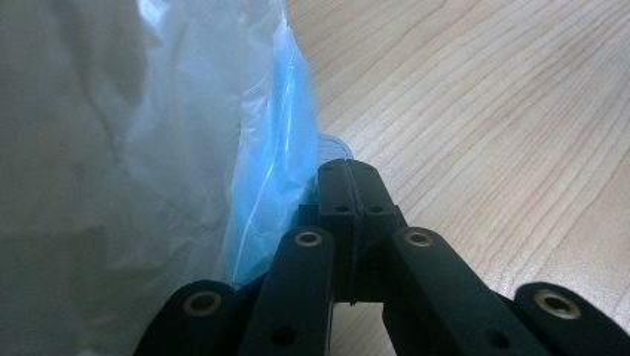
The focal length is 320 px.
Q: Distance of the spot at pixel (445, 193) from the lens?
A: 12.9 cm
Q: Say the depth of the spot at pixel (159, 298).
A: 10.1 cm
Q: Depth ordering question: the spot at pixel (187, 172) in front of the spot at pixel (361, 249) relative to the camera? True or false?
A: false
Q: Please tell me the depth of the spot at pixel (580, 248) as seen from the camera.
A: 11.3 cm
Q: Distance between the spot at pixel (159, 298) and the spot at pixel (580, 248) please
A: 14.4 cm
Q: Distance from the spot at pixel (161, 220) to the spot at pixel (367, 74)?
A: 12.0 cm
